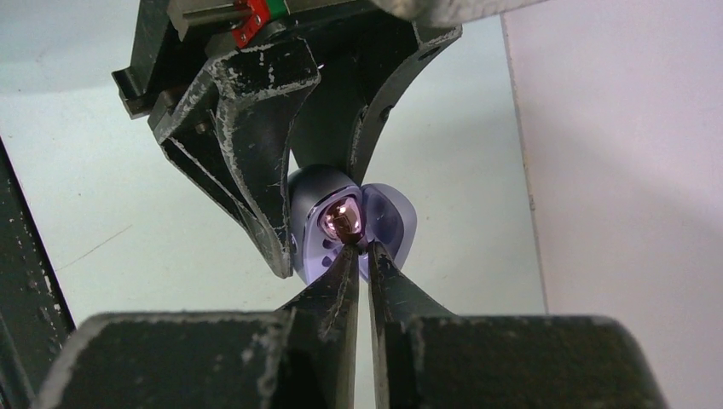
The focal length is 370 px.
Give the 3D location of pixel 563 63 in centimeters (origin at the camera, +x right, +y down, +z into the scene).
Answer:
(32.8, -23.5, 59.9)

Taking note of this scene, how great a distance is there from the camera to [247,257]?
0.441 meters

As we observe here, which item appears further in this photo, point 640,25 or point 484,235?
point 484,235

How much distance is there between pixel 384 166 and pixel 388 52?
0.425m

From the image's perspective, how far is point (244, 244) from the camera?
439 millimetres

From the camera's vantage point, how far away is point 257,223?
0.146m

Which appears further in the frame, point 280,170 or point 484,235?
point 484,235

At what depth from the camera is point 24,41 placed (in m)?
0.333

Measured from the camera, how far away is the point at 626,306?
0.623 meters

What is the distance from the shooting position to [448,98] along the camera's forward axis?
23.34 inches

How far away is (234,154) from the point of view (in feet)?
0.316

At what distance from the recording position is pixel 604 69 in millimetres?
553

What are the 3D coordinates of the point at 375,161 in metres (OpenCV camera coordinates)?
(0.016, -0.064, 0.528)

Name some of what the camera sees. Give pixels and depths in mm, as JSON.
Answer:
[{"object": "case", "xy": [309, 205], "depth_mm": 136}]

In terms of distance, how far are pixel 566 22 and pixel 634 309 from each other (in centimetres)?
48.7

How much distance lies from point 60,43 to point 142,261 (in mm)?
224

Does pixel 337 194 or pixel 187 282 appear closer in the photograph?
pixel 337 194

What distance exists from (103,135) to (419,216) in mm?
415
